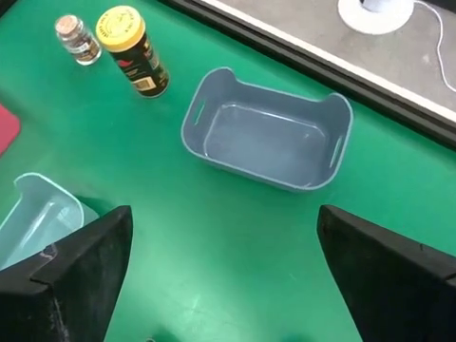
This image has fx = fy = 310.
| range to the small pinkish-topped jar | 39.6 cm |
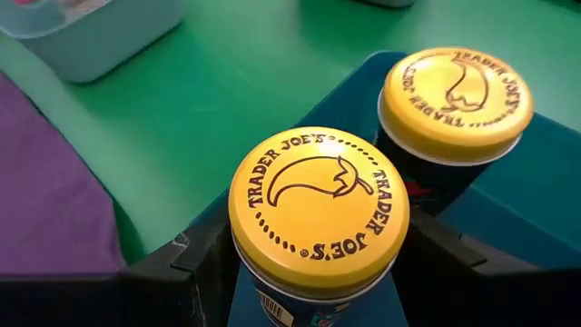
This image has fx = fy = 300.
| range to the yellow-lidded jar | 7.6 cm |
